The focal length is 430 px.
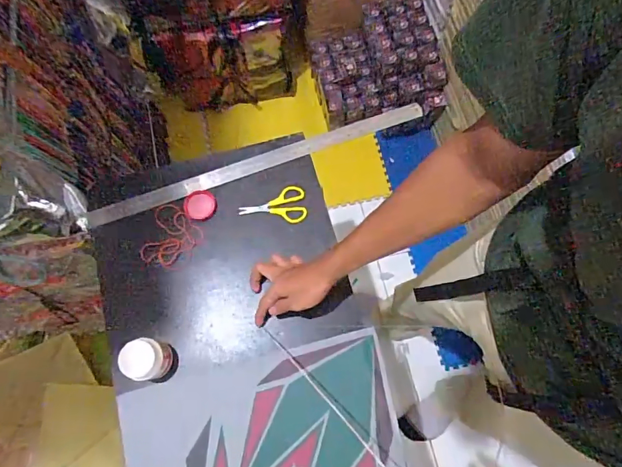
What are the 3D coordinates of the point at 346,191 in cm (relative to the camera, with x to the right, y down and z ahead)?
(13.1, -15.8, 159.3)

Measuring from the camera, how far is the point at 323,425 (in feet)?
2.11

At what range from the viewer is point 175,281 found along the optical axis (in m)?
0.71

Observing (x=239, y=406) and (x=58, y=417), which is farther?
(x=58, y=417)

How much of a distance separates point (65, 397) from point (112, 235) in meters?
0.88

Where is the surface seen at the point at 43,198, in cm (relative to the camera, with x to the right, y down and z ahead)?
(-42.5, -5.6, 66.6)

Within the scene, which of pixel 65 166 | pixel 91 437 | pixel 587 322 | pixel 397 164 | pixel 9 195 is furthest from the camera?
pixel 397 164

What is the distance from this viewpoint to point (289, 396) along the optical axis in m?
0.65

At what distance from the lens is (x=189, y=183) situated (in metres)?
0.75

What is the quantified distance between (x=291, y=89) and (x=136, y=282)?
1.10 m

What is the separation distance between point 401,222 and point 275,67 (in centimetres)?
112.4

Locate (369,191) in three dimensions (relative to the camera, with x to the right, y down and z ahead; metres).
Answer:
(0.217, -0.159, 1.610)

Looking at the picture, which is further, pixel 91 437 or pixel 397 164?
pixel 397 164

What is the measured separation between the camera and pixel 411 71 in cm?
138.5

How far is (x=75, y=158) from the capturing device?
0.77 meters

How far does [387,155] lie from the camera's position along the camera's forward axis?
1.52 m

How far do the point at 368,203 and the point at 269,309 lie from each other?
2.984 ft

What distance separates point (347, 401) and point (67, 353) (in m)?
1.07

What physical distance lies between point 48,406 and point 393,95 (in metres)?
1.48

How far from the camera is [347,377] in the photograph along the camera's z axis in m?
0.67

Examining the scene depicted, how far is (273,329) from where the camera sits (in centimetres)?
68.3

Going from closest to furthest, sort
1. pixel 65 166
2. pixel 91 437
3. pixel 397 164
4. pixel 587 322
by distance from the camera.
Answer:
pixel 587 322
pixel 65 166
pixel 91 437
pixel 397 164

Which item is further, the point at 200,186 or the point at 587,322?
the point at 200,186
